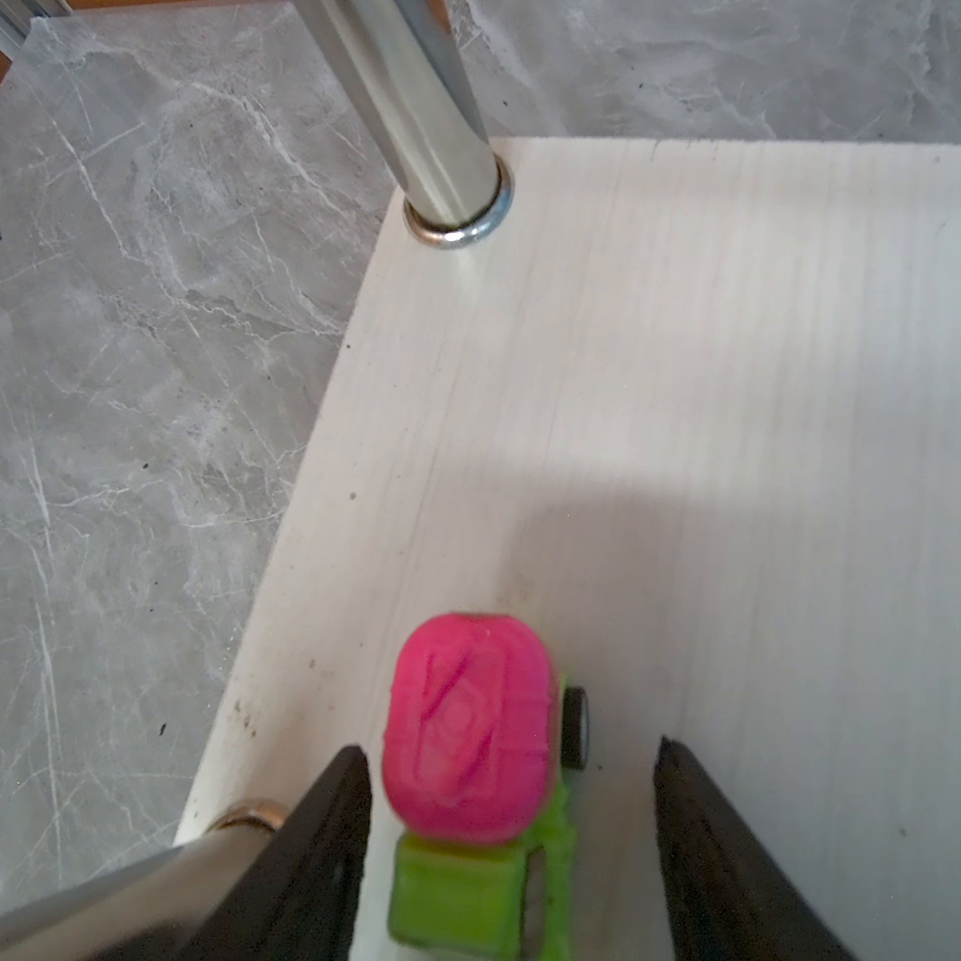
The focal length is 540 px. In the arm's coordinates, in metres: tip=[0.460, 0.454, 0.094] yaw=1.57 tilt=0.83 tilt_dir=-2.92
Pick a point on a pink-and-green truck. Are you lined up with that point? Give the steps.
Pink-and-green truck: at (467, 741)
Going straight down, the gripper lands at: (515, 776)
Offset right in the image ≈ -0.001 m
Offset up in the image ≈ 0.008 m
Image right, in the arm's axes = (cos(yaw), sin(yaw)) = (cos(1.57), sin(1.57)) = (0.001, 1.000)
Image up, in the arm's axes = (-sin(yaw), cos(yaw)) = (-1.000, 0.001)
Move = offset right * image right + offset up * image up = -0.001 * (0.001, 1.000) + 0.008 * (-1.000, 0.001) = (-0.008, -0.001) m
New position = tip + move = (0.460, 0.454) + (-0.008, -0.001) = (0.452, 0.453) m
Distance to move = sqrt((-0.008)^2 + (-0.001)^2) = 0.008 m
Lined up (within 0.02 m)? 0.008 < 0.02, so yes
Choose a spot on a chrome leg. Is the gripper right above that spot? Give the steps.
Chrome leg: at (109, 890)
Going straight down, the gripper lands at: (515, 776)
Offset right in the image ≈ -0.056 m
Offset up in the image ≈ -0.013 m
Image right, in the arm's axes = (cos(yaw), sin(yaw)) = (cos(1.57), sin(1.57)) = (0.001, 1.000)
Image up, in the arm's axes = (-sin(yaw), cos(yaw)) = (-1.000, 0.001)
Move = offset right * image right + offset up * image up = -0.056 * (0.001, 1.000) + (-0.013) * (-1.000, 0.001) = (0.013, -0.056) m
New position = tip + move = (0.460, 0.454) + (0.013, -0.056) = (0.473, 0.398) m
Distance to move = sqrt(0.013^2 + (-0.056)^2) = 0.057 m
Lined up (within 0.02 m)? 0.057 >= 0.02, so no
